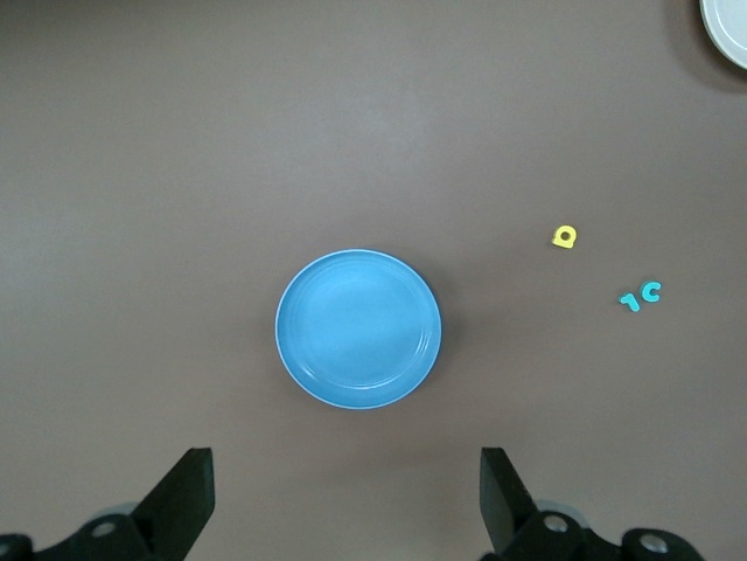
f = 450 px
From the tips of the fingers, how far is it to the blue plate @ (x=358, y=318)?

Around 0.394m

